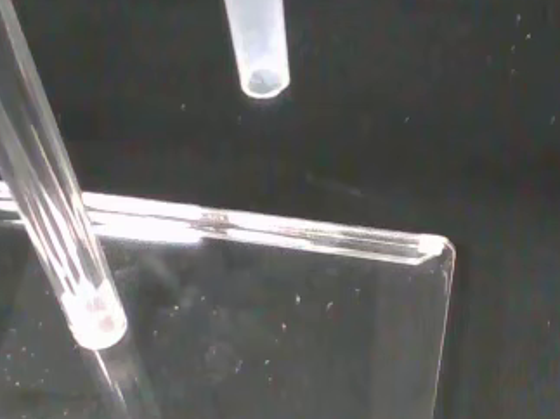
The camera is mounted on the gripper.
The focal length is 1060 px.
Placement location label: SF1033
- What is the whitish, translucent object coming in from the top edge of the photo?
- A tube-like tip
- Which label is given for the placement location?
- The placement location is labelled SF1033.
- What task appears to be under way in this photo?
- It looks like a tube or rod is being positioned over a clear plate, though the exact task isn't clear.
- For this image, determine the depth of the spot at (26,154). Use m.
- The photo places the spot at (26,154) at a depth of 0.242 m.
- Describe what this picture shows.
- A clear rod or tube and a whitish translucent tip extend over a dark surface, with a transparent, rectangular-edged piece below them.
